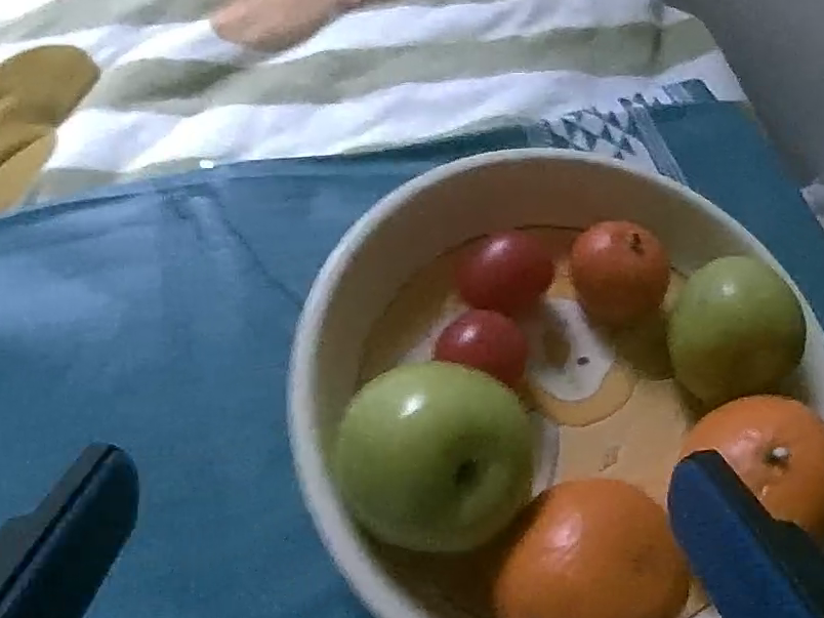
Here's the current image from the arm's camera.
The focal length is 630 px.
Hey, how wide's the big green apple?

About 5.4 cm

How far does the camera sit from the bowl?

About 19.4 cm

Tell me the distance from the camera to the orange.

About 13.8 cm

